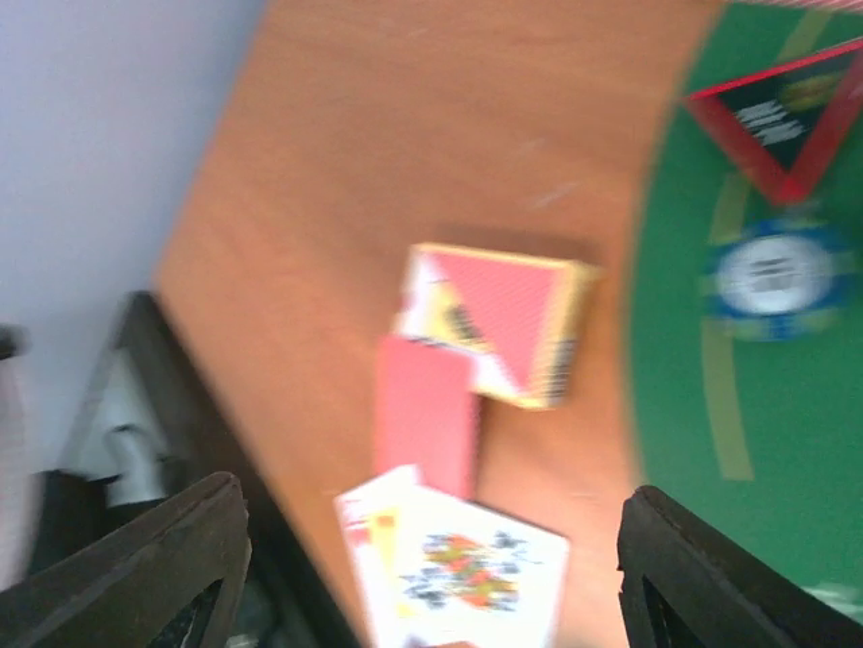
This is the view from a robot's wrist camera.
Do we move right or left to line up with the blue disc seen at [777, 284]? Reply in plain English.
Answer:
Compared with the jaws, the blue disc seen at [777, 284] is off to the right.
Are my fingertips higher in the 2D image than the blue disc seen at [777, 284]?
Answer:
No.
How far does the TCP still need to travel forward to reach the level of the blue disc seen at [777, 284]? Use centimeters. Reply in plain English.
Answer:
Looking down the gripper's axis, the fingertips are behind the blue disc seen at [777, 284] by 9.7 cm.
